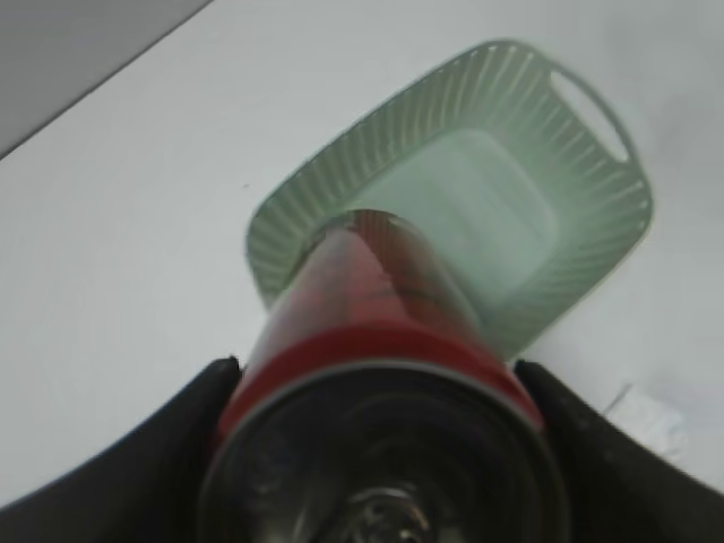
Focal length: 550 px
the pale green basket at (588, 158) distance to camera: 36.9 cm.
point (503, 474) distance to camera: 8.2 cm.
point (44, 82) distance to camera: 40.7 cm.
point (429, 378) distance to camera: 8.1 cm.
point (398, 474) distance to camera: 8.2 cm.
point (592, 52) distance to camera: 42.1 cm.
